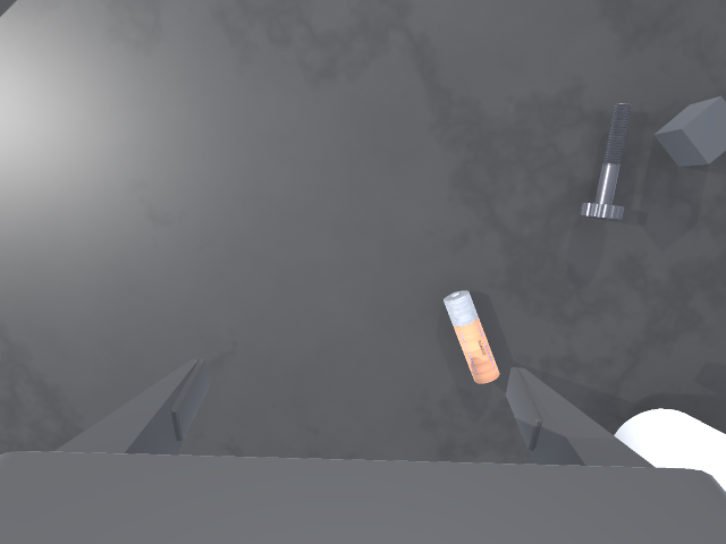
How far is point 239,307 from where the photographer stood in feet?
0.840

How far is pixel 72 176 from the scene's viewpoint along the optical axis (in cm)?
24.6

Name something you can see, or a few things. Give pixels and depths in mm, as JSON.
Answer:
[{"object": "bolt", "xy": [610, 168], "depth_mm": 224}, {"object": "battery", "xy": [471, 337], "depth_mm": 240}, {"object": "block", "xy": [695, 133], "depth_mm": 212}]

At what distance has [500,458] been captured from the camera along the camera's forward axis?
0.876 ft

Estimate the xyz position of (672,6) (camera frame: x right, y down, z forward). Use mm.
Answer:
(152, -131, 222)

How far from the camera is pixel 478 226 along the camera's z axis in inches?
9.60

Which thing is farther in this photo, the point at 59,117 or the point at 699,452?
the point at 59,117

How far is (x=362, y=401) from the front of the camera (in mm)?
264

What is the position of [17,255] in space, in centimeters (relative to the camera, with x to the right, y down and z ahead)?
(-19.4, -0.9, 25.5)

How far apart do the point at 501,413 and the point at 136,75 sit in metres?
0.272

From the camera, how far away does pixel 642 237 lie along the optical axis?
24.2 centimetres

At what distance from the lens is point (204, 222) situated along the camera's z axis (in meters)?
0.248

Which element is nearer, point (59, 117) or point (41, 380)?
point (59, 117)

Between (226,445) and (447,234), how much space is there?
18.1 cm

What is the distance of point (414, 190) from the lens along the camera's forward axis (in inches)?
9.51

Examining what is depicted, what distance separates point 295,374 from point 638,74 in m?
0.241

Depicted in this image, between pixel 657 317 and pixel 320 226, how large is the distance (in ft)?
0.630

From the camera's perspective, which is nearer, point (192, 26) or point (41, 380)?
point (192, 26)
